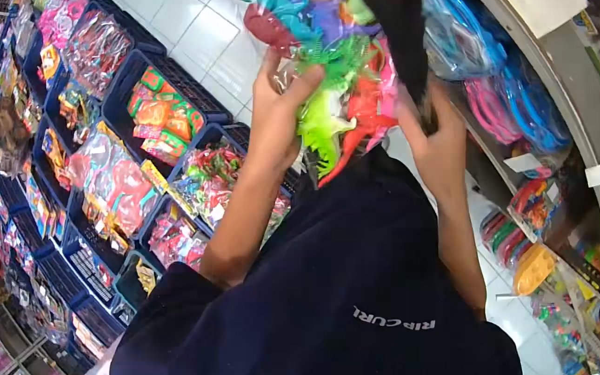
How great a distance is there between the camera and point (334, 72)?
269 millimetres

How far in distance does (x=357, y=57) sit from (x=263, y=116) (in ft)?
0.37

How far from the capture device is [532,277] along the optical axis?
73.8cm

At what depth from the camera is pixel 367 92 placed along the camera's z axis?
0.936 ft

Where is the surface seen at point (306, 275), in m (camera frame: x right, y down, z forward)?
(0.007, 0.096, 0.302)

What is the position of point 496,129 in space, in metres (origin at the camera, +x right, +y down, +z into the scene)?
(0.483, -0.140, 0.573)

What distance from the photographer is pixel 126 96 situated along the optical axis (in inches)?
50.82

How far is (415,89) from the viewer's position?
0.801ft

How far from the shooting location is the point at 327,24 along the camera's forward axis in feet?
0.81

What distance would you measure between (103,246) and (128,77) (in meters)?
1.15

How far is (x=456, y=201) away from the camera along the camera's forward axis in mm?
284

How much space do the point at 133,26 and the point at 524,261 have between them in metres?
2.14

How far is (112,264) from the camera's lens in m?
1.64

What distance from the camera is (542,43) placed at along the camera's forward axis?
20.2 centimetres

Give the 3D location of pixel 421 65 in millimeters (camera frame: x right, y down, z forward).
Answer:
(113, -115, 234)
